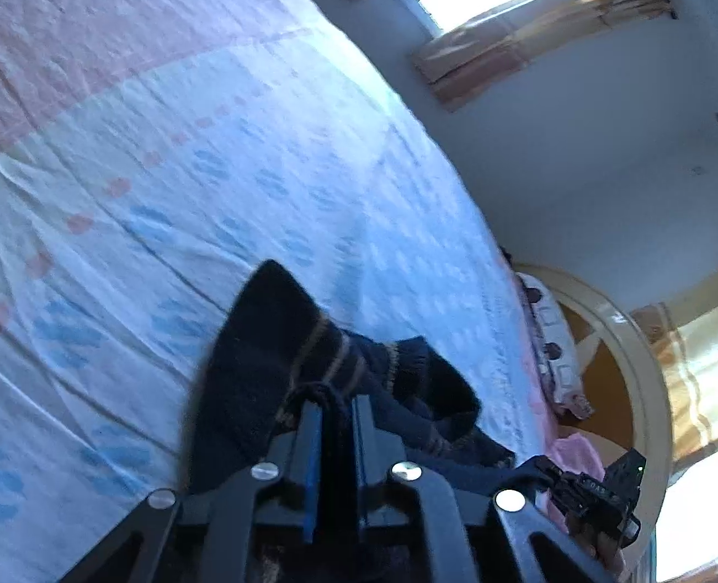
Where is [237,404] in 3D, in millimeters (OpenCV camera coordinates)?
(-51, 47, 127)

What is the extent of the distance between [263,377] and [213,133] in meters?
0.175

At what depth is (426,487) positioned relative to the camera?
2.57 inches

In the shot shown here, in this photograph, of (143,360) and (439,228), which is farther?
(439,228)

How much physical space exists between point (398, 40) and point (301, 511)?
1.972m

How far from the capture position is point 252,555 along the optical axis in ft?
0.148

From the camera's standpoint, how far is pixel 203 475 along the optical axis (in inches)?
4.27

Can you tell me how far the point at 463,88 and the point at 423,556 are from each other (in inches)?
77.54

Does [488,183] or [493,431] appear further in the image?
[488,183]

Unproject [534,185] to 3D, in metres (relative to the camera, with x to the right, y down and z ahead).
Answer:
(1.182, -0.730, 1.957)

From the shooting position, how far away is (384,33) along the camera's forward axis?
1.400 meters

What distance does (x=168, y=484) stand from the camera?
0.101 meters

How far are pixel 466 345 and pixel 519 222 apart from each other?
1940mm

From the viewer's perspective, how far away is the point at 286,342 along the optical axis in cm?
15.4

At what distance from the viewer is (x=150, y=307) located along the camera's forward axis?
0.128 meters

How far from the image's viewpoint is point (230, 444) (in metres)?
0.117

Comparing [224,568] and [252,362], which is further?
[252,362]

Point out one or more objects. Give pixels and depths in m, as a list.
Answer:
- dark navy striped sweater (287, 363): 0.151 m
- pillow (552, 346): 1.038 m
- bed sheet (138, 175): 0.142 m
